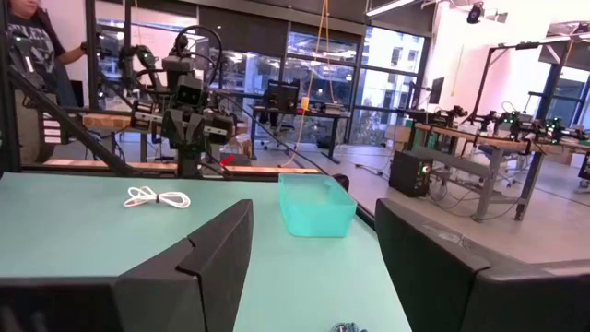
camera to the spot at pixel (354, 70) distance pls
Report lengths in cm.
486.6 cm.
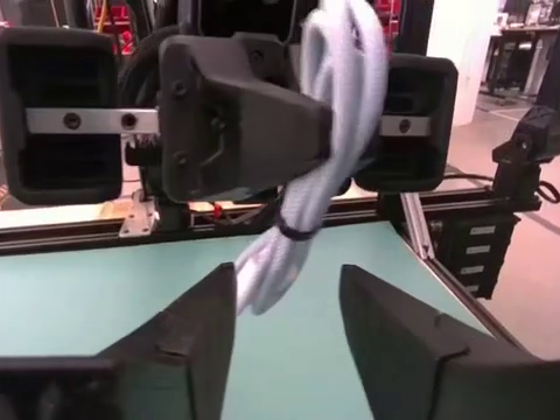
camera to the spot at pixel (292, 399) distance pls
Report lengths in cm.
38.6 cm.
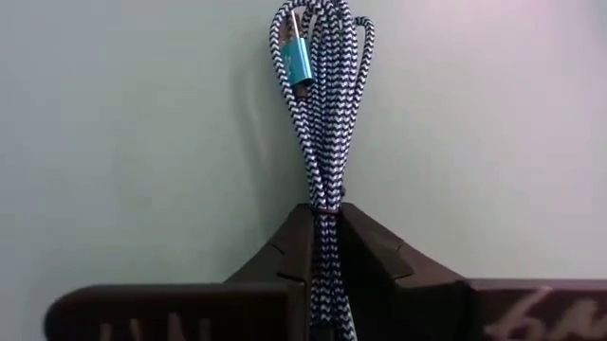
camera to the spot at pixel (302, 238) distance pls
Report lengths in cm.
7.8 cm.
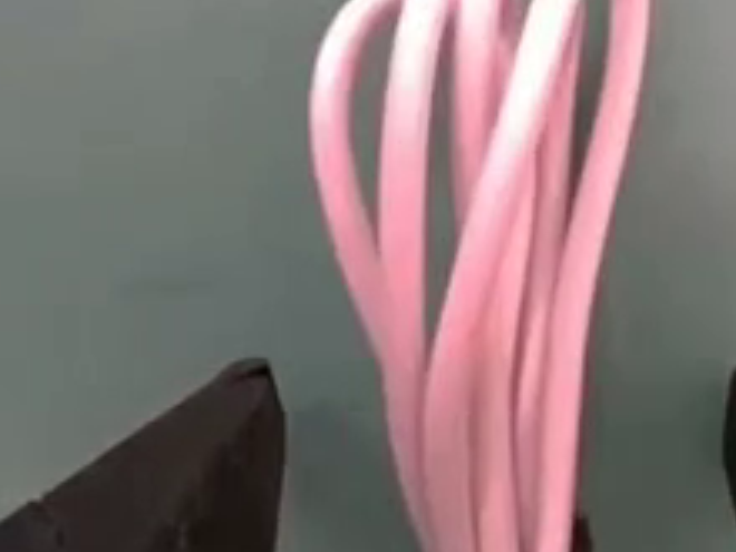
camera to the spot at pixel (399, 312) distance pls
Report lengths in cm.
9.1 cm.
